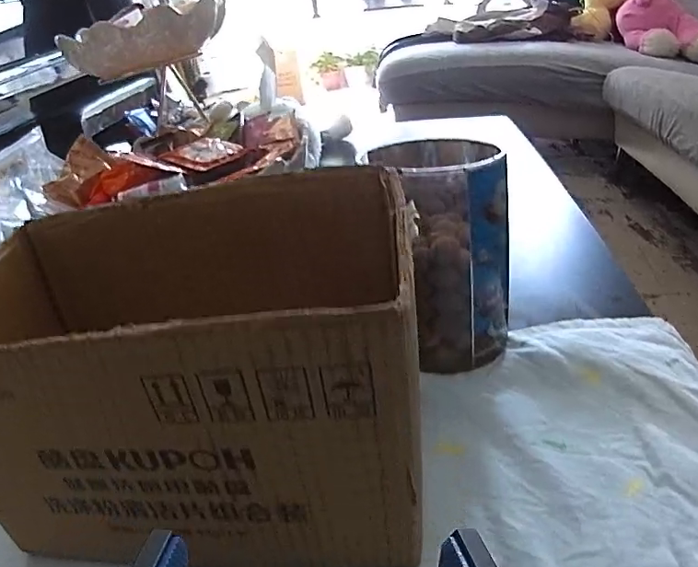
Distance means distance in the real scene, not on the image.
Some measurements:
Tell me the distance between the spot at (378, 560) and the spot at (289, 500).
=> 0.06 m
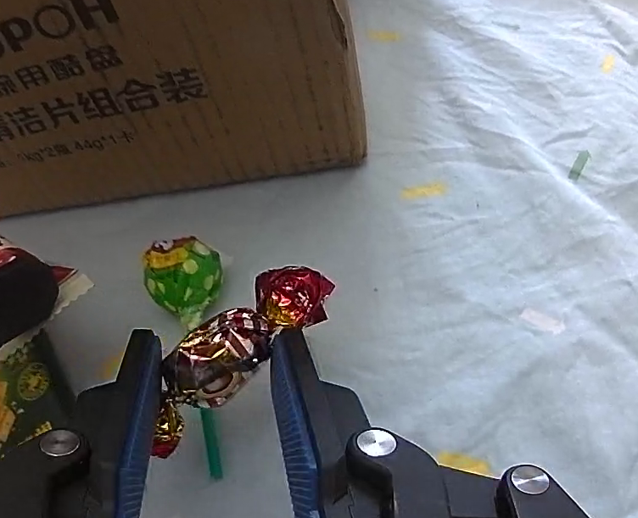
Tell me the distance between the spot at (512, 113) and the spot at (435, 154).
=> 0.04 m
